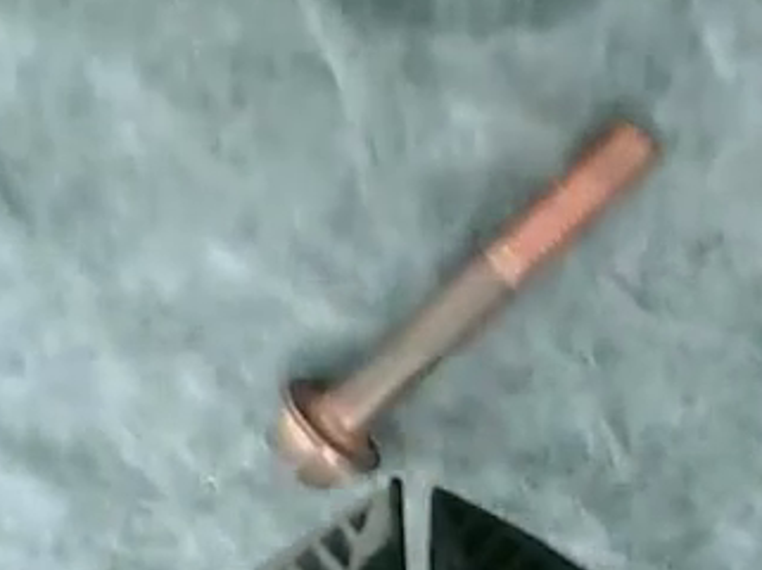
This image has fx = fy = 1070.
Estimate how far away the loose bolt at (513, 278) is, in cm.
16.9
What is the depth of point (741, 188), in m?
0.17
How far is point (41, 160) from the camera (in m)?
0.16
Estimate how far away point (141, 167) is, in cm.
16.3
